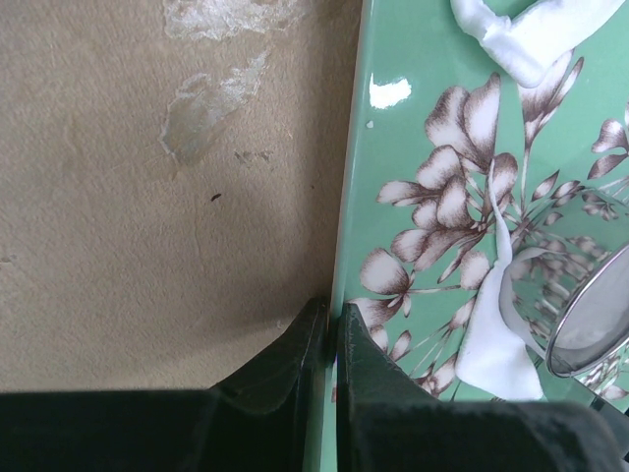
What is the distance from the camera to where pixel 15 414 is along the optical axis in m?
0.034

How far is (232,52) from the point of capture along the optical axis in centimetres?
9.7

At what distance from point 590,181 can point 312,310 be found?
0.449 ft

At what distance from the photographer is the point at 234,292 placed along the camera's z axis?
13.2cm

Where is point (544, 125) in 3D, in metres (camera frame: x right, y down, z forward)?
(0.083, -0.040, 0.144)

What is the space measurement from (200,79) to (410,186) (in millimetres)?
70

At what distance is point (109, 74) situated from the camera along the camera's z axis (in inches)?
3.58

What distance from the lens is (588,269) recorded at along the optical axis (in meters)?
0.147

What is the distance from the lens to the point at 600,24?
0.404ft

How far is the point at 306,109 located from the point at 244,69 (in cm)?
1.9

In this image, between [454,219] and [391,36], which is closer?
[391,36]

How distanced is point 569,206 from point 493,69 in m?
0.077

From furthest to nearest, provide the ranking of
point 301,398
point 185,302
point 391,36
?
point 185,302
point 391,36
point 301,398

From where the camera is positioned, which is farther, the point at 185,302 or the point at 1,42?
the point at 185,302

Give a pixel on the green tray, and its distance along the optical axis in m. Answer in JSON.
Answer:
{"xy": [405, 59], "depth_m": 0.112}

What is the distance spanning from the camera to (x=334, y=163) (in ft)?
0.404

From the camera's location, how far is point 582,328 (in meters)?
0.184

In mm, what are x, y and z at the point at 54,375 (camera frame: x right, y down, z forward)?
(-71, 38, 122)

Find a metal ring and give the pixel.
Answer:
(572,256)
